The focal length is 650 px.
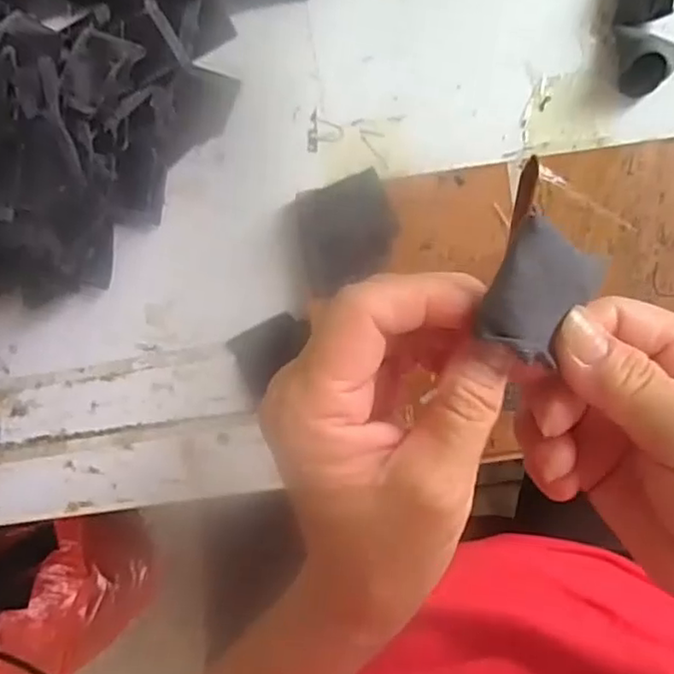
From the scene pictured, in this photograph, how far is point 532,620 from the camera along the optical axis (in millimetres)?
310

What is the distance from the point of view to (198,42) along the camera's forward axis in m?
0.444

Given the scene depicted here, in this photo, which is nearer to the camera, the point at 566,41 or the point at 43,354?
the point at 566,41

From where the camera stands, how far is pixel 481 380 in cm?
17.7

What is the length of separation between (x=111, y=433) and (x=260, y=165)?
0.662ft

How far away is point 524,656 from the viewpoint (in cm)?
28.8

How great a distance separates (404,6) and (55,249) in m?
0.268

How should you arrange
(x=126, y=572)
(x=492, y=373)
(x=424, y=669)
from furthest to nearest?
(x=126, y=572) > (x=424, y=669) > (x=492, y=373)

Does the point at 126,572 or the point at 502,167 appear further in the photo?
the point at 126,572

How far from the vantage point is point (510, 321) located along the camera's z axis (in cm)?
16.9

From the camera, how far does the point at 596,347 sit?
18.4cm

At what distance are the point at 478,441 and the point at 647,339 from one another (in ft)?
0.222

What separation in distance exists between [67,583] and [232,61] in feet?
3.016

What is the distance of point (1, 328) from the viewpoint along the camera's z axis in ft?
1.522

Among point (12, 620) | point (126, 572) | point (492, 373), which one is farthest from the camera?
point (126, 572)

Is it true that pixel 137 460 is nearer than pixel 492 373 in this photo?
No

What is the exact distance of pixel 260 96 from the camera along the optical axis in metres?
0.445

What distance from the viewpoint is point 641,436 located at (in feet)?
0.594

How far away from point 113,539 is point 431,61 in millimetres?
986

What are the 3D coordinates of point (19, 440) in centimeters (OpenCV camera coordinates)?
(-20.8, 7.1, 45.8)

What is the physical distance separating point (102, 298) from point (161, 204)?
73mm

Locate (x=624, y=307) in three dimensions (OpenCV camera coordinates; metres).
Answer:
(0.092, -0.009, 0.199)

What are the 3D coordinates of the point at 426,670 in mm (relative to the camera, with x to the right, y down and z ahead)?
(42, 154, 287)
